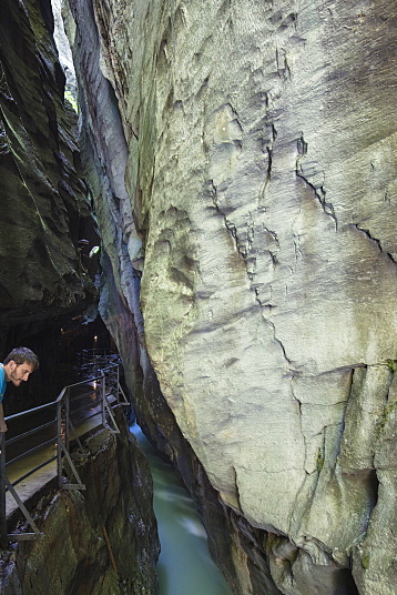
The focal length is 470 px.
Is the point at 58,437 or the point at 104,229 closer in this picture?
the point at 58,437

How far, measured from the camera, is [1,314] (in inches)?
354

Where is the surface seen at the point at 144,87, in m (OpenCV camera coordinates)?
(-0.64, -2.33, 5.58)

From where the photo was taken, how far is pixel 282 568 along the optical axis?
3999 mm

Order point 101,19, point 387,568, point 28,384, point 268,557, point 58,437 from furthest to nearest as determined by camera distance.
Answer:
point 28,384, point 101,19, point 58,437, point 268,557, point 387,568

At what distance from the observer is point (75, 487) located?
16.9 feet

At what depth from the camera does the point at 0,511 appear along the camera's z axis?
3.30 meters

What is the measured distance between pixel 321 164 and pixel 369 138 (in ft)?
1.06

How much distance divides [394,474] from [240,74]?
2.95m

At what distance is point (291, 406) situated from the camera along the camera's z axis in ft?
12.2

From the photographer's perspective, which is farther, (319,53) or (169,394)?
(169,394)

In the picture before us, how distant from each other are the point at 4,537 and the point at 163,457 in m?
13.6

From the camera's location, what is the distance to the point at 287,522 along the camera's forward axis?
3.63m

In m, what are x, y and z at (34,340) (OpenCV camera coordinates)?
(-4.62, 1.23, 12.77)

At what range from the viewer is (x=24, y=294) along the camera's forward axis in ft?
29.2

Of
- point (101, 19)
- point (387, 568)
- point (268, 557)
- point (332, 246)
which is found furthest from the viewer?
point (101, 19)

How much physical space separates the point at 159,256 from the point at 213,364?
1.21 metres

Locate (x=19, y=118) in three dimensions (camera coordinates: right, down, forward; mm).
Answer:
(-4076, -3965, 10767)

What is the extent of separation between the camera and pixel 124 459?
8430 mm

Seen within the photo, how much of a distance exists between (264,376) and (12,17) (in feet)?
37.7

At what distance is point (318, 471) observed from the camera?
353 cm

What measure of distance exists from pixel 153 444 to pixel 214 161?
49.3ft

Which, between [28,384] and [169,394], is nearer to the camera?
[169,394]
